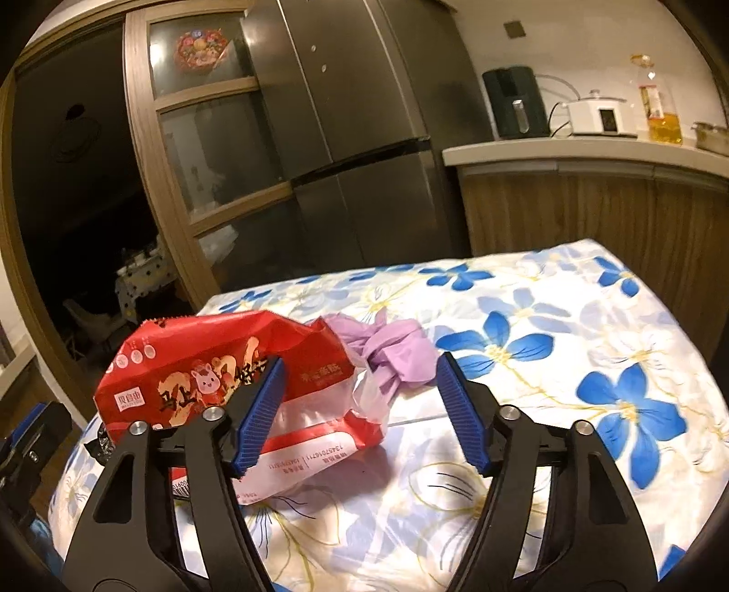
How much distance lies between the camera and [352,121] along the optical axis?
0.76 metres

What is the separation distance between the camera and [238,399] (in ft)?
0.27

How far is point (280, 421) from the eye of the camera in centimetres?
11.6

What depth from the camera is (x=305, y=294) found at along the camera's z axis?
417 mm

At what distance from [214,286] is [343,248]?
57.5 cm

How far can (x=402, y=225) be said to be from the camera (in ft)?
2.83

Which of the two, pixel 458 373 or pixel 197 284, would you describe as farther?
pixel 197 284

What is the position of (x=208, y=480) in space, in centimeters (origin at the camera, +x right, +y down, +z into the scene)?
(-3.6, 4.5, 4.6)

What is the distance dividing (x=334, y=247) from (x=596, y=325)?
1061mm

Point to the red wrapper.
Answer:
(219,364)

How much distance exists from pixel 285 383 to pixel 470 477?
0.11m

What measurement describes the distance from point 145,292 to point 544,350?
2.41 m

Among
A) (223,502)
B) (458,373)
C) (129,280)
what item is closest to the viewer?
(223,502)

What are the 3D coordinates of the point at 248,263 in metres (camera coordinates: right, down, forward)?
(-0.531, -0.121, 1.226)

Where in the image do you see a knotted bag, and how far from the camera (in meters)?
(387, 351), 0.193 meters

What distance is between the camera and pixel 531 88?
68.1 cm

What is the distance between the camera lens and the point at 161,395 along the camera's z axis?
111 millimetres

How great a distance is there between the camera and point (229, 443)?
0.207 feet

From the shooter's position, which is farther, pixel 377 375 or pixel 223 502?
pixel 377 375
